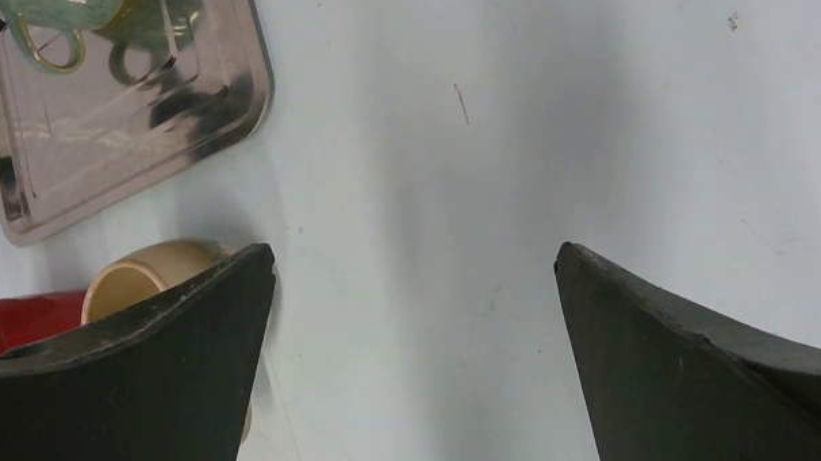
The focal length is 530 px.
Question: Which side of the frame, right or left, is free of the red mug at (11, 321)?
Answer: right

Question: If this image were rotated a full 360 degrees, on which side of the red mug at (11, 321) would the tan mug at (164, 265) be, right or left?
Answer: right

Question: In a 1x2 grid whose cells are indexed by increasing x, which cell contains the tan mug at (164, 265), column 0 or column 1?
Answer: column 0

